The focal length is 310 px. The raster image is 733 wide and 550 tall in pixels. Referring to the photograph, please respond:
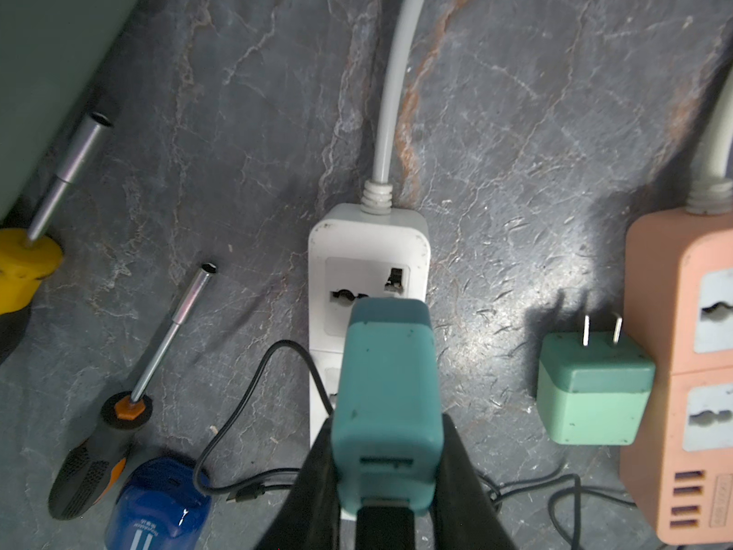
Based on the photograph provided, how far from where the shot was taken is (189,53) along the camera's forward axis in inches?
5.28

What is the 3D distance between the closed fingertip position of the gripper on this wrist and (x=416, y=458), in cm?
2.0

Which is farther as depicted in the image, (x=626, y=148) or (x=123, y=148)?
(x=123, y=148)

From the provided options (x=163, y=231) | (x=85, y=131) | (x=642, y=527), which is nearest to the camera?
(x=85, y=131)

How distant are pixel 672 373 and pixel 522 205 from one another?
0.296 feet

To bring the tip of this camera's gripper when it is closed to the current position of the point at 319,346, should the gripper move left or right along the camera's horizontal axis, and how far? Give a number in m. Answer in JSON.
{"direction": "left", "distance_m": 0.028}

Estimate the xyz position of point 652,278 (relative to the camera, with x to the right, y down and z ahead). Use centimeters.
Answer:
(12.2, 0.1, 12.3)

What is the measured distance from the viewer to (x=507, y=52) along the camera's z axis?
0.12 m

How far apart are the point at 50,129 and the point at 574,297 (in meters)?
0.24

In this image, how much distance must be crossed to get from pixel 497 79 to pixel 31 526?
443mm

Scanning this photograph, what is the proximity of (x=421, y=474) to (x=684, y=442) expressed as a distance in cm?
14.2

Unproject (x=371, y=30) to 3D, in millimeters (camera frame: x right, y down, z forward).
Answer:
(2, -92, 121)

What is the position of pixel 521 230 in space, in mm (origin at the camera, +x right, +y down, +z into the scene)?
(73, -20, 139)

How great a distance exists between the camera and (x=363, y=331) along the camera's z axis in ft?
0.33

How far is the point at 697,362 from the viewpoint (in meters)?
0.12

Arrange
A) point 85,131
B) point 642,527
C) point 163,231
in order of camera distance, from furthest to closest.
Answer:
1. point 642,527
2. point 163,231
3. point 85,131

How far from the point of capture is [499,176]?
0.434 feet

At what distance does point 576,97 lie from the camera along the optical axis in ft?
0.39

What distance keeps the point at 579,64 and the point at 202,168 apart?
16.8 cm

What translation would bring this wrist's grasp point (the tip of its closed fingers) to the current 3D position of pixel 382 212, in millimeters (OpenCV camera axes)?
(1, -73, 35)

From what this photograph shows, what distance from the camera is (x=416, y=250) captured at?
120 mm

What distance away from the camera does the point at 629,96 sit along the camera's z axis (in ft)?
0.38

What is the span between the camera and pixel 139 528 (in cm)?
19.8

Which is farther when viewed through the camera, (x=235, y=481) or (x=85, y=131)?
(x=235, y=481)

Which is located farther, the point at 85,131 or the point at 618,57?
the point at 85,131

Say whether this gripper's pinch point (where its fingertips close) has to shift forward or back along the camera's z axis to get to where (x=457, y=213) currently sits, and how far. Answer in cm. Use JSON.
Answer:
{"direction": "forward", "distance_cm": 4.4}

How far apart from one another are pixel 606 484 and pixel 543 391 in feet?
0.29
